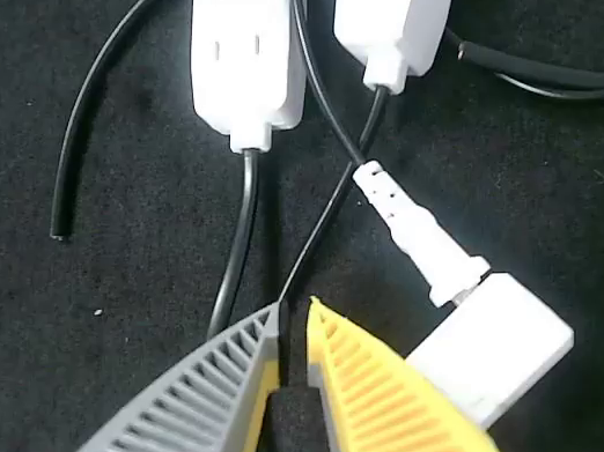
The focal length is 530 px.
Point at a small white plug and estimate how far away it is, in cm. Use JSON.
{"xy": [450, 271], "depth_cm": 11.9}
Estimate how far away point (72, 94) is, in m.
0.18
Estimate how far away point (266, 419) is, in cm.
14.8
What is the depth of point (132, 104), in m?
0.18
